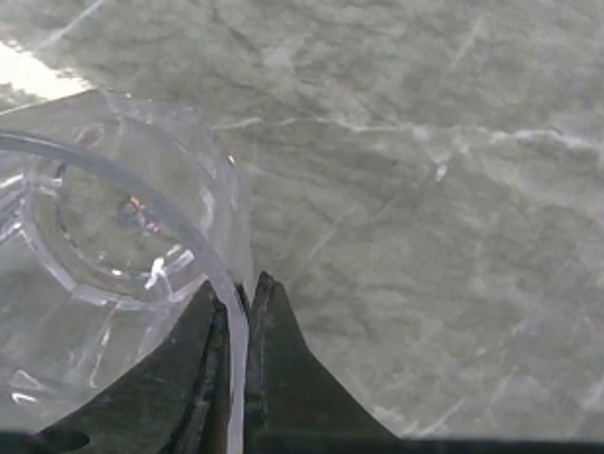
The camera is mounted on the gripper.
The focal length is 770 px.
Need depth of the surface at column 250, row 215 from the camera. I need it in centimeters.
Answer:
32.9 centimetres.
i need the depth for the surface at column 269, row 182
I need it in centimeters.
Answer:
33.1 centimetres.
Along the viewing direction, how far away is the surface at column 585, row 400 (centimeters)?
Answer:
34.5 centimetres.
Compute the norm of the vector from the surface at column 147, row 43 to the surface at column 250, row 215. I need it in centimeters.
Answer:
8.7 centimetres.
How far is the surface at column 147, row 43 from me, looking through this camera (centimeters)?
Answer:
32.7 centimetres.
